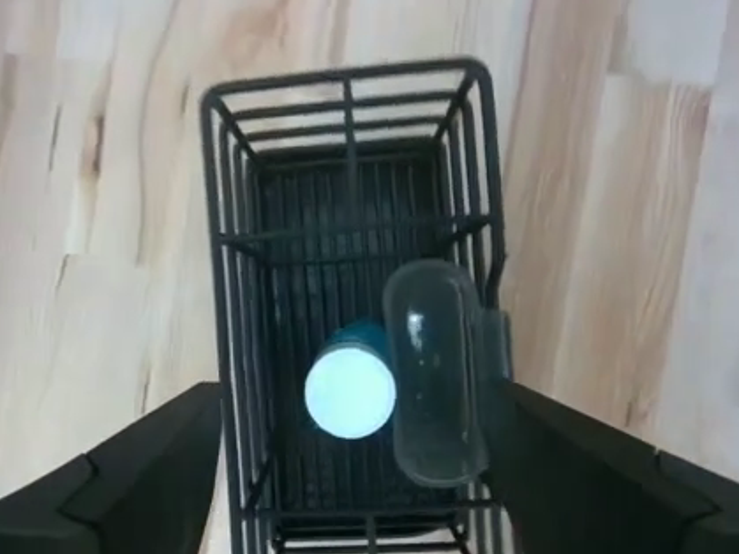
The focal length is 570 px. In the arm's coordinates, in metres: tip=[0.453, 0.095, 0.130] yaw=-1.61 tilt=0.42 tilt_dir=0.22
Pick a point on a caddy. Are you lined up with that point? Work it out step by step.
Caddy: pixel (348, 311)
Where the gripper would land: (363, 383)
Offset right in the image ≈ -0.009 m
Offset up in the image ≈ 0.021 m
Image right, in the arm's axes = (cos(yaw), sin(yaw)) = (cos(-1.61), sin(-1.61)) = (-0.039, -0.999)
Image up, in the arm's axes = (-sin(yaw), cos(yaw)) = (0.999, -0.039)
Move = offset right · image right + offset up · image up = -0.009 · (-0.039, -0.999) + 0.021 · (0.999, -0.039) = (0.021, 0.008) m
Target = tip + move = (0.453, 0.095) + (0.021, 0.008) = (0.474, 0.103) m
Length of the move = √(0.021² + 0.008²) = 0.022 m
Lined up (within 0.02 m)? 0.022 ≥ 0.02, so no
